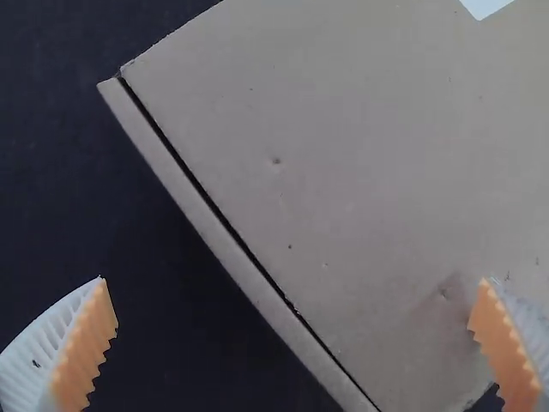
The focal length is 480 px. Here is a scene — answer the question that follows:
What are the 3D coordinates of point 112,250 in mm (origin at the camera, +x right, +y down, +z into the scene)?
(-80, 16, 194)

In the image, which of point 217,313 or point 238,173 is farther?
point 217,313

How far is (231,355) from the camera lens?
0.630ft

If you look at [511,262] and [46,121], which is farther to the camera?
[46,121]

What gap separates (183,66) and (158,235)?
9.8 cm

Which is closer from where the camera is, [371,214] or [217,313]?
[371,214]

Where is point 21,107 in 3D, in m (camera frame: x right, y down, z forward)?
(-0.141, -0.055, 0.198)

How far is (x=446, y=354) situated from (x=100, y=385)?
15.1 cm

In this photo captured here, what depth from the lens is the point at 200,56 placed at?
0.117m

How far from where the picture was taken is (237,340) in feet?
0.633

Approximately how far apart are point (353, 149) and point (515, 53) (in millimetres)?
70

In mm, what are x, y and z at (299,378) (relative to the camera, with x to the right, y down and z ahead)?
(2, 70, 193)

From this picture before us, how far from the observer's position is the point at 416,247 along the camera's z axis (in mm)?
122

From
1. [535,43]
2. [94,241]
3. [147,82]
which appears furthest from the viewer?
[94,241]

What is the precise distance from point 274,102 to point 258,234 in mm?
34

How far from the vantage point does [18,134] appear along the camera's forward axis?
0.197 metres

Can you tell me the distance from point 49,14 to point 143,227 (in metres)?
0.138

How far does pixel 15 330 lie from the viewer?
0.186 metres

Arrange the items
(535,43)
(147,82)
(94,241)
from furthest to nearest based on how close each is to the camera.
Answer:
(94,241) > (535,43) > (147,82)

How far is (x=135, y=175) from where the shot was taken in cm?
19.8

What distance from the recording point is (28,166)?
195mm

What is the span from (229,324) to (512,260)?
0.389 feet

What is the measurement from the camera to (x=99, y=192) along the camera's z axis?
0.196 metres
